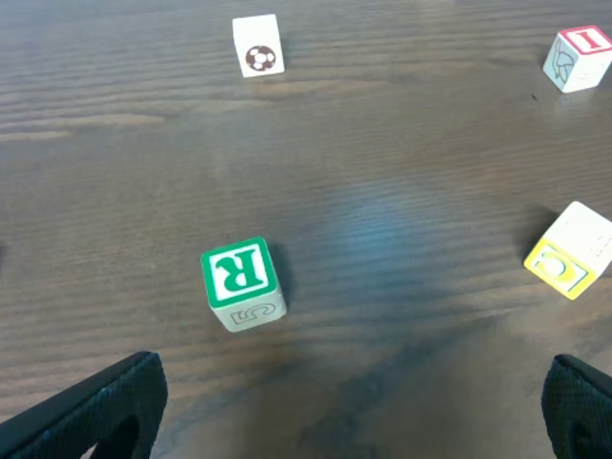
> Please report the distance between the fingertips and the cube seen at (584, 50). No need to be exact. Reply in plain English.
The straight-line distance between the gripper tips and the cube seen at (584, 50) is 28 centimetres.
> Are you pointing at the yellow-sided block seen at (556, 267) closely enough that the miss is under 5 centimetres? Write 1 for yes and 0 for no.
0
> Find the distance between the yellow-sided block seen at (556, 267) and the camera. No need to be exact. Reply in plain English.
Seen from the camera, the yellow-sided block seen at (556, 267) lies at a depth of 20 centimetres.
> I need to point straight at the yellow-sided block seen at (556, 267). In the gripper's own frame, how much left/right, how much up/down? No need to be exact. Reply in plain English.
In the gripper's own frame, pointing the fingers straight at the yellow-sided block seen at (556, 267) calls for a shift of 10 centimetres right and 3 centimetres down.
